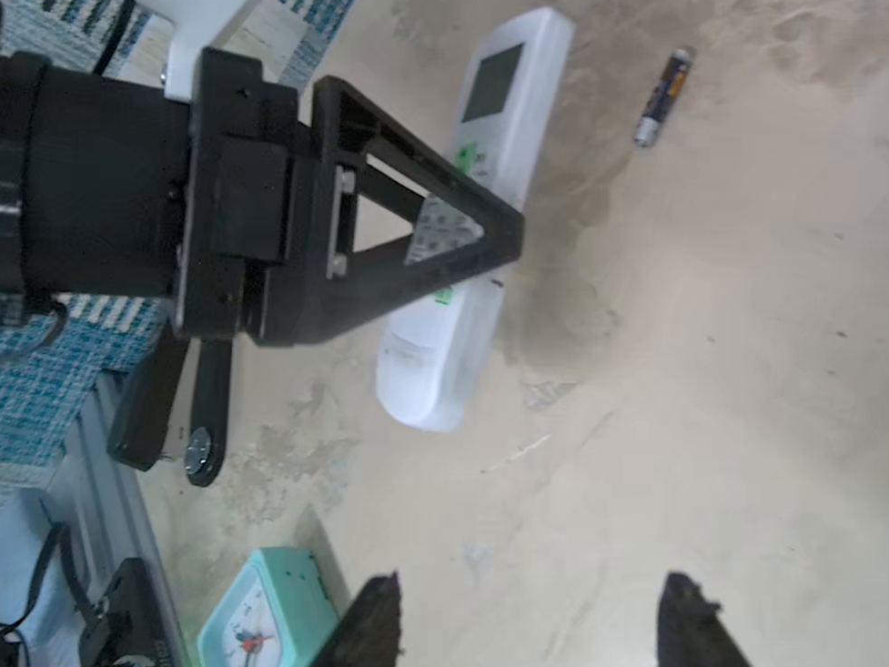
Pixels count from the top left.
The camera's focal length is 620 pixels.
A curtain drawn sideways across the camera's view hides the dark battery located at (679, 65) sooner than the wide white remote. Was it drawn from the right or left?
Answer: Right
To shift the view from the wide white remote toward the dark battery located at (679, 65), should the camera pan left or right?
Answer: Right
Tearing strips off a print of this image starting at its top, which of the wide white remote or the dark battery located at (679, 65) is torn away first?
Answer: The dark battery
